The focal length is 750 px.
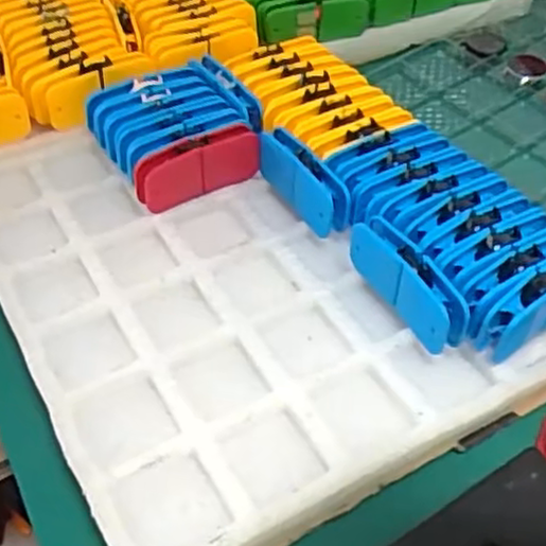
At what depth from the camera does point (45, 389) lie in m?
0.499

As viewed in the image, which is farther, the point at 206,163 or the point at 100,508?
the point at 206,163

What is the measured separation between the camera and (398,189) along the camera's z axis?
586mm

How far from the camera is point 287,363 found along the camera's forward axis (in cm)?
52.2

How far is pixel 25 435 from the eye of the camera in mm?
498

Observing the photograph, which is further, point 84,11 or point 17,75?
point 84,11

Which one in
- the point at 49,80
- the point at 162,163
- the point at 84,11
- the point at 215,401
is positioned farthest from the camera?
the point at 84,11

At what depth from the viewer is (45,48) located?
0.718 m

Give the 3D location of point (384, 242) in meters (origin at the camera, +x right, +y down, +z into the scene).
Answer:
(0.080, -0.022, 0.544)

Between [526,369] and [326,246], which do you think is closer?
[526,369]

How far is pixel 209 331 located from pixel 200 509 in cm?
13.5

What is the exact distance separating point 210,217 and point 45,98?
0.199 metres

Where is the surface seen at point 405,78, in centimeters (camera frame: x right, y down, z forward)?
(14.1, -20.7, 80.0)

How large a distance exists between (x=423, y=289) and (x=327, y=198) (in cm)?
11.7

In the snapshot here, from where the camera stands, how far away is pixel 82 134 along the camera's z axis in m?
0.691

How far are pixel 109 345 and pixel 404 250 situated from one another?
0.719ft

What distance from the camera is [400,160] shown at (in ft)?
1.985

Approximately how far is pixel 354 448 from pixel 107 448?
15.4 cm

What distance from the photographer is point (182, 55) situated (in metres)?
0.724

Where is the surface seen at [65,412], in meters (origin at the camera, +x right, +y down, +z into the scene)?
(-0.134, 0.090, 0.485)

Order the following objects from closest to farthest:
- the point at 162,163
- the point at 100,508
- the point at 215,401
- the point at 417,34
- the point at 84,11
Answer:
the point at 100,508 < the point at 215,401 < the point at 162,163 < the point at 84,11 < the point at 417,34

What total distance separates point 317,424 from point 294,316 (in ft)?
0.318

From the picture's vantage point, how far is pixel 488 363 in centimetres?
52.6
